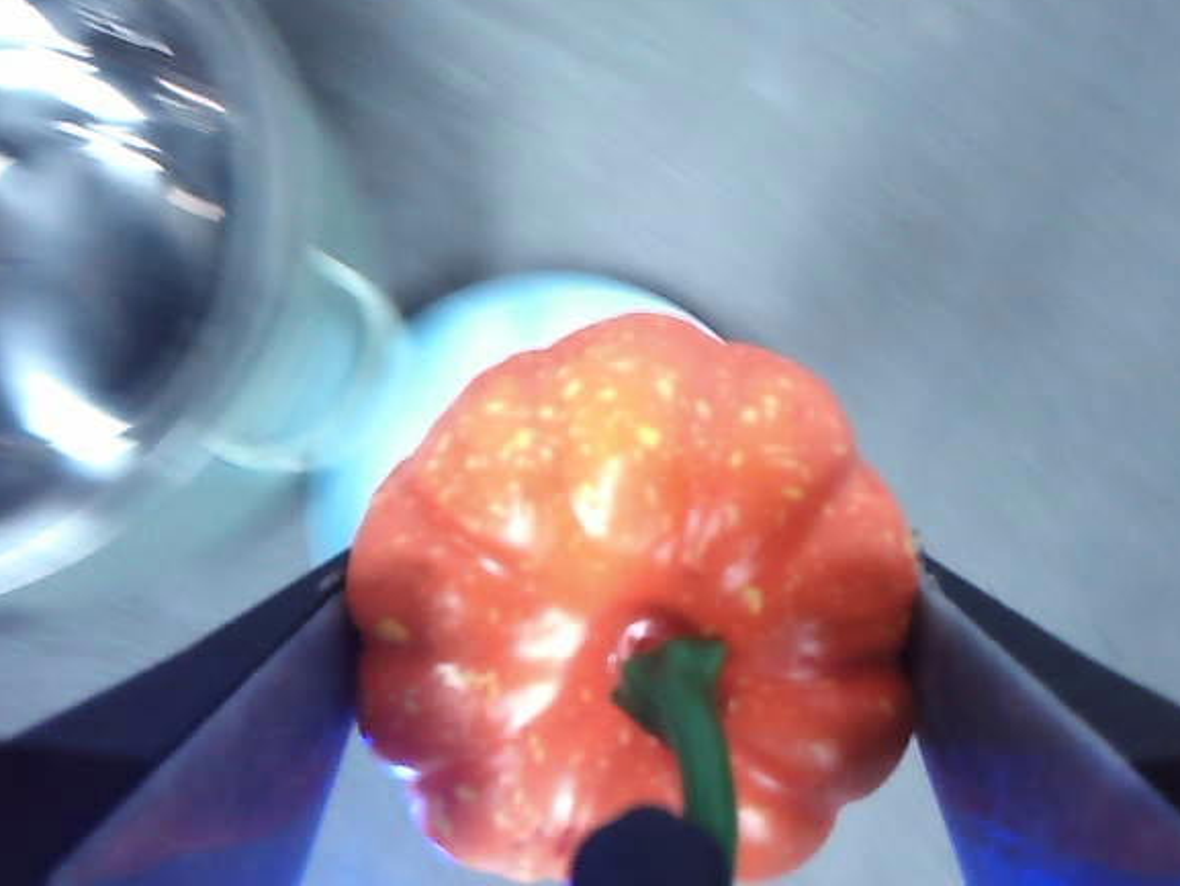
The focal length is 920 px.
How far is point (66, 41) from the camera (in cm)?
31.5
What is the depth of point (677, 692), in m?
0.09
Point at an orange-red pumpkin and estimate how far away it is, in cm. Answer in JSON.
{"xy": [630, 580], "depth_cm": 10.0}
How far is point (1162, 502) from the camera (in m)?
0.43
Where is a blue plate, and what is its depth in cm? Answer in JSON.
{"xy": [442, 342], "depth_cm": 39.5}
